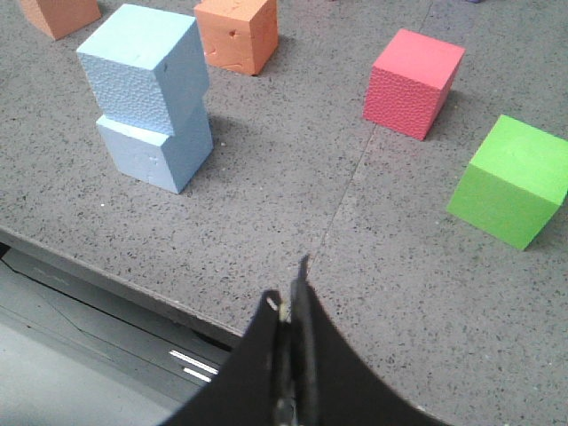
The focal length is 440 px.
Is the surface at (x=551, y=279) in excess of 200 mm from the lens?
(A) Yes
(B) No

A

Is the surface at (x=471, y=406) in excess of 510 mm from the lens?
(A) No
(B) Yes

A

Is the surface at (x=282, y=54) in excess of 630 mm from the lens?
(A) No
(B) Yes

A

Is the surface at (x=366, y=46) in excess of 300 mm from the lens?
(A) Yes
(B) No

A

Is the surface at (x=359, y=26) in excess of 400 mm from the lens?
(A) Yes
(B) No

A

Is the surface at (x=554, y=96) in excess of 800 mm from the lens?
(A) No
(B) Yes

A

